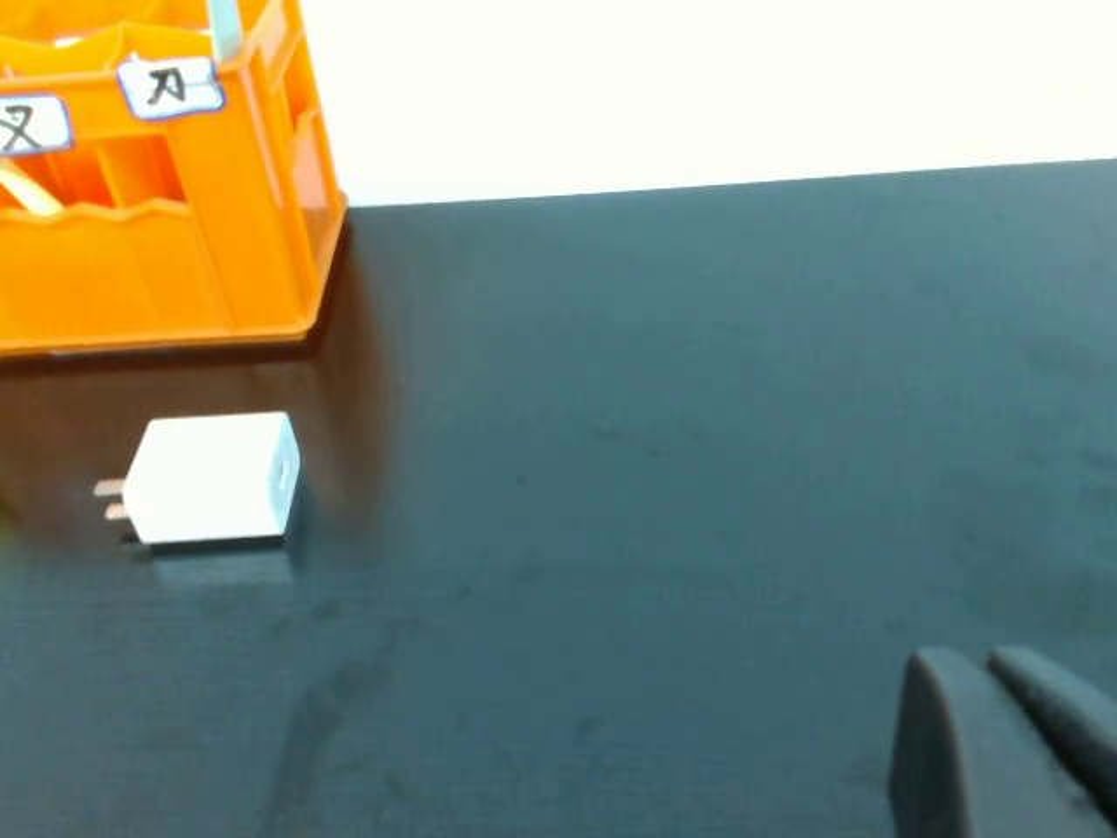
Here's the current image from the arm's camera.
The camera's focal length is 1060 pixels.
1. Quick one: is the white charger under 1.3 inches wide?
No
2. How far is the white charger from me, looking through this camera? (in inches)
15.9 inches
